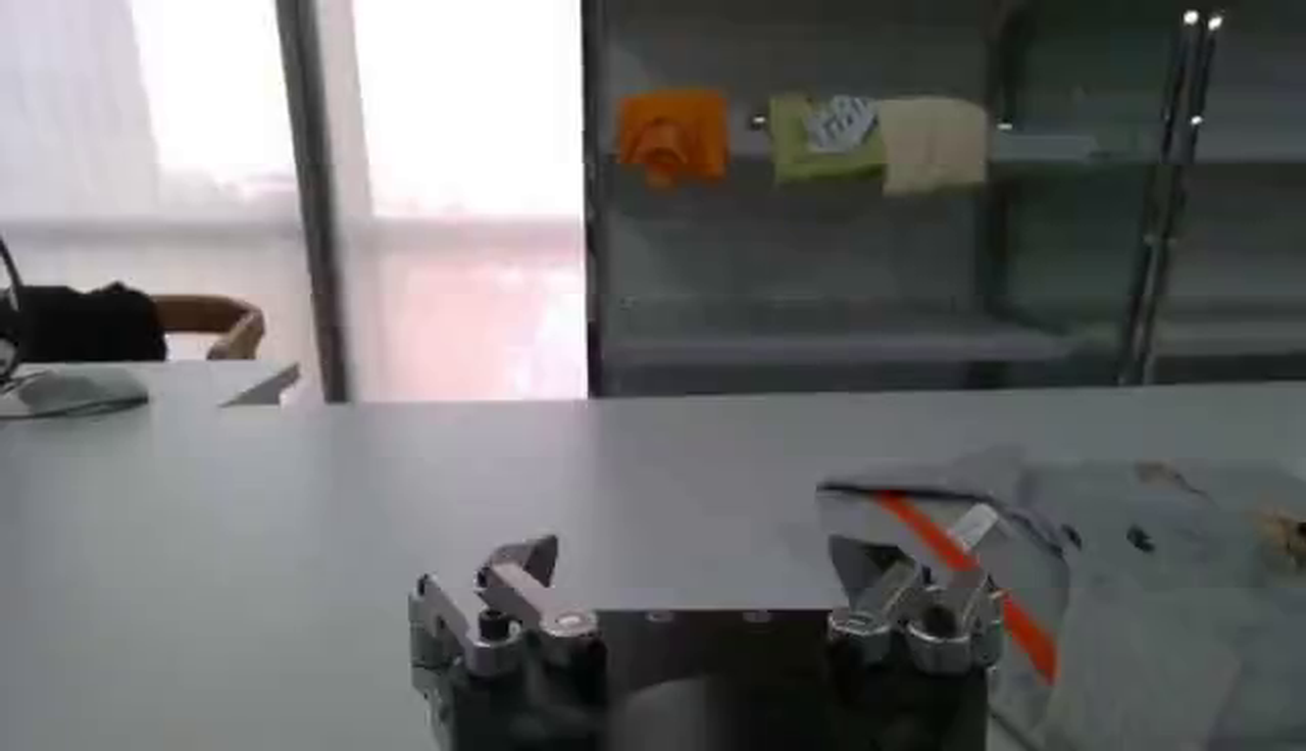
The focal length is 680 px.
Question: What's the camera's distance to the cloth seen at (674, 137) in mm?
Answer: 1104 mm

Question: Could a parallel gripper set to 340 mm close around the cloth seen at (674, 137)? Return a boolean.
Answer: true

